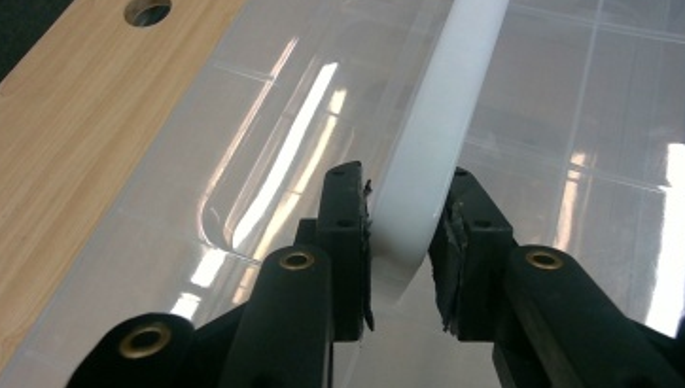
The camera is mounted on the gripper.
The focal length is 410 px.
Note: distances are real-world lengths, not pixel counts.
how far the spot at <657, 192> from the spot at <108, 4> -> about 54.2 centimetres
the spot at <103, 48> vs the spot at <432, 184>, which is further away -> the spot at <103, 48>
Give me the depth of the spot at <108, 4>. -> about 44.2 centimetres
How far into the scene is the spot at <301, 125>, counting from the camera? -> about 35.6 centimetres
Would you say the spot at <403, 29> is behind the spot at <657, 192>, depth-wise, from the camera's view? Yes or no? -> yes
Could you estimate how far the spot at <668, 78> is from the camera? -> about 34.0 centimetres
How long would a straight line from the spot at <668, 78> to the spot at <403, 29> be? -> about 23.7 centimetres
